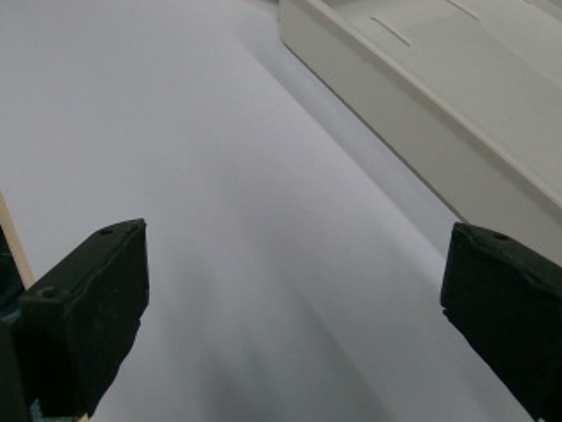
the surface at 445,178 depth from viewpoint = 0.164 metres
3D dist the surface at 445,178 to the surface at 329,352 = 0.088 metres
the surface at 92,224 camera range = 0.146 metres
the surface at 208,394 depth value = 0.118 metres
